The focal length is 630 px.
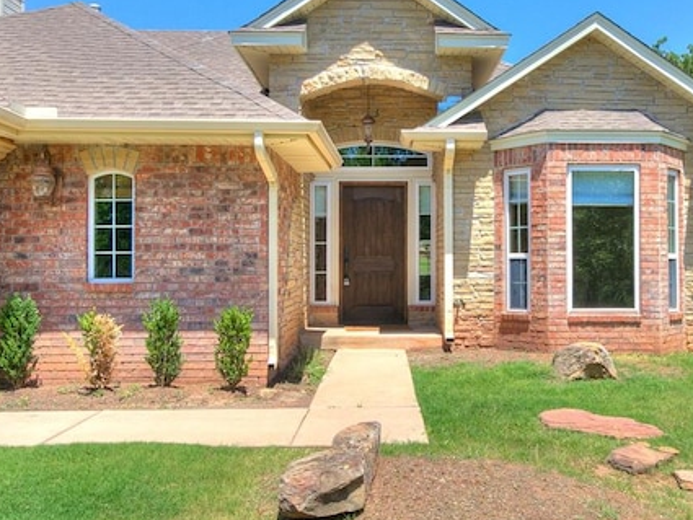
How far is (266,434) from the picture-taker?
18.3 ft

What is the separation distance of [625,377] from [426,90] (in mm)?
5678

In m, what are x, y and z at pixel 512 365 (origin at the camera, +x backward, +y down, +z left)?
(-8.36, 1.41, -2.21)

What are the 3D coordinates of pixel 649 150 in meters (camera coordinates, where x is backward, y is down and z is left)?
(-9.17, -1.60, -4.45)

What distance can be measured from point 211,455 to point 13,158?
496 centimetres

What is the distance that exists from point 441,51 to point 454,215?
2844mm

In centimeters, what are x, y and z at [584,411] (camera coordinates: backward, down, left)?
(-612, 148, -232)

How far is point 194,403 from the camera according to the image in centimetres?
702

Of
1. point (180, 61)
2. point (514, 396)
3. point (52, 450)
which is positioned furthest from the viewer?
point (180, 61)

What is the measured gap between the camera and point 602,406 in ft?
21.0

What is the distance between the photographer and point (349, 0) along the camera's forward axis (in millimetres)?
10754

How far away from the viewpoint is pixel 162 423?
6.12 m

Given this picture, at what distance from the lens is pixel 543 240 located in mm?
9204

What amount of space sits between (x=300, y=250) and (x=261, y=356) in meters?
3.15

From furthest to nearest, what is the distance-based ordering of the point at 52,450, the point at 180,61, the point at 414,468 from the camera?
1. the point at 180,61
2. the point at 52,450
3. the point at 414,468

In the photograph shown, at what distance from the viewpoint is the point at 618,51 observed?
985 cm

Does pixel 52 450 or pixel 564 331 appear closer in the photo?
pixel 52 450

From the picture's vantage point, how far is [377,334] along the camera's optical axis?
10.2m

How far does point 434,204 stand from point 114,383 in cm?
619

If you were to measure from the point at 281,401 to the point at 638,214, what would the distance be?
232 inches

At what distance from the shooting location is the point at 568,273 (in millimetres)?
9188

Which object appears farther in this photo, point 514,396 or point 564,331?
point 564,331
